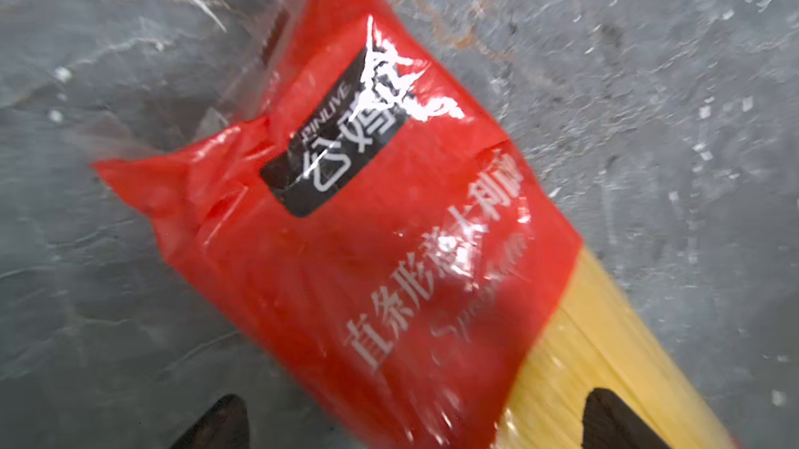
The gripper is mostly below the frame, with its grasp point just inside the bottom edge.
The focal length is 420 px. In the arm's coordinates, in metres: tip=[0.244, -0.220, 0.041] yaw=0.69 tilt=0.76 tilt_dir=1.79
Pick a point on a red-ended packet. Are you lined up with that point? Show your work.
Red-ended packet: at (361, 223)
Going straight down, the gripper lands at: (414, 426)
Gap right in the picture ≈ -0.014 m
Gap up in the picture ≈ 0.041 m
Picture right, in the arm's axes = (cos(yaw), sin(yaw)) = (cos(0.69), sin(0.69)) = (0.771, 0.637)
Picture up, in the arm's axes = (-sin(yaw), cos(yaw)) = (-0.637, 0.771)
Move = gap right × picture right + gap up × picture up = -0.014 × (0.771, 0.637) + 0.041 × (-0.637, 0.771) = (-0.037, 0.023) m
Goal = tip + move = (0.244, -0.220) + (-0.037, 0.023) = (0.207, -0.197) m
Distance to move = √((-0.037)² + 0.023²) = 0.044 m
Lined up (within 0.02 m)? 0.044 ≥ 0.02, so no
